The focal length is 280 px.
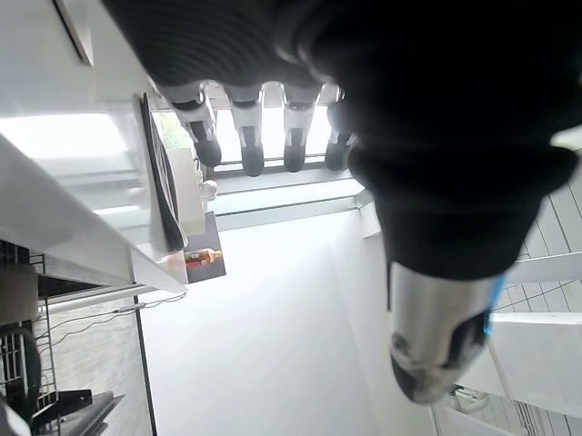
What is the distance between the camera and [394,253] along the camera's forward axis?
2.57 inches

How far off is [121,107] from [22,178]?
0.211m

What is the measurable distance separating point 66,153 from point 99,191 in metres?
0.036

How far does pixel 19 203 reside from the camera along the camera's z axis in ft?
0.329

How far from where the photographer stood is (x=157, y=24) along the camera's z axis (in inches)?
2.43

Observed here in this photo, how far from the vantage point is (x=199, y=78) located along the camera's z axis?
0.277 ft

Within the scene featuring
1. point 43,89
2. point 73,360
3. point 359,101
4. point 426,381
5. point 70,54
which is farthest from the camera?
point 73,360

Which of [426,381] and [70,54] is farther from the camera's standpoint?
[70,54]

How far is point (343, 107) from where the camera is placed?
0.203ft

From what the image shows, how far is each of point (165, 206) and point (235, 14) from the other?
1.271 ft

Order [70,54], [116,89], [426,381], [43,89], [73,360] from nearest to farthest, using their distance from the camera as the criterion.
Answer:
[426,381] < [43,89] < [70,54] < [116,89] < [73,360]

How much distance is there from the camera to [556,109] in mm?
46

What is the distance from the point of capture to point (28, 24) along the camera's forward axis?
9.9 cm

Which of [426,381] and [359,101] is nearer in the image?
[359,101]

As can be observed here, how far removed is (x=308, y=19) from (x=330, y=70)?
1.0cm

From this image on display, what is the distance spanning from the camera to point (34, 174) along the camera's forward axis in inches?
3.48

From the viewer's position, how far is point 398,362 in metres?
0.079

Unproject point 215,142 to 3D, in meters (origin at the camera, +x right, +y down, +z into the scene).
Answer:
(-0.043, -0.051, 0.154)

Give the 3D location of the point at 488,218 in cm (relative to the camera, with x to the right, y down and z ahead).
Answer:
(3.7, -0.3, 5.4)

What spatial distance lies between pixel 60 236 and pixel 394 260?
0.510ft

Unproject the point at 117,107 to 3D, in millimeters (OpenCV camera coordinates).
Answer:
(-151, -110, 244)

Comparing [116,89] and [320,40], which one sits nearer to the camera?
[320,40]

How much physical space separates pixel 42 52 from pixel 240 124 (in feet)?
0.254
